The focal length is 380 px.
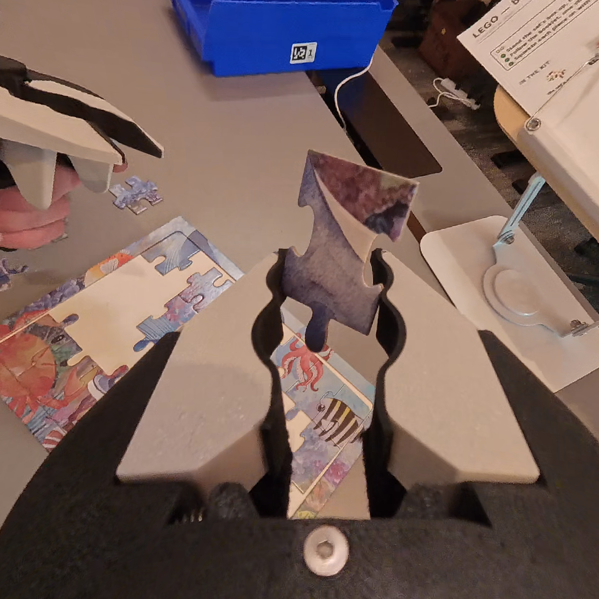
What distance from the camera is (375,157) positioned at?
0.522 m

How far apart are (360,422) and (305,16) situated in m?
0.526

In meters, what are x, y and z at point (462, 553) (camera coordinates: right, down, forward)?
(0.022, 0.033, 0.048)

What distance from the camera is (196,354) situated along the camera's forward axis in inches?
3.48

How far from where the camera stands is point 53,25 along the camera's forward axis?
0.546 meters

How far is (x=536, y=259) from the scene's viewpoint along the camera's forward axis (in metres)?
0.468

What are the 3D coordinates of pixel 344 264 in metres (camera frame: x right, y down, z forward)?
(0.014, -0.011, 0.110)

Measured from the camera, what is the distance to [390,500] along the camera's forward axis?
30.6 centimetres

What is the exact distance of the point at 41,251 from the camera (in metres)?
0.382

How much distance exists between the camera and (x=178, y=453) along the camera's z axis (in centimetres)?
6.8

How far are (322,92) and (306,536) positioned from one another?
0.656m

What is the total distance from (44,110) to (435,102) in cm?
221.9

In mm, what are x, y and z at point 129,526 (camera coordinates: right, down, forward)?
(-24, 33, 59)

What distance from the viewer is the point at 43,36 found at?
0.532 metres

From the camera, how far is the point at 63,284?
0.369m
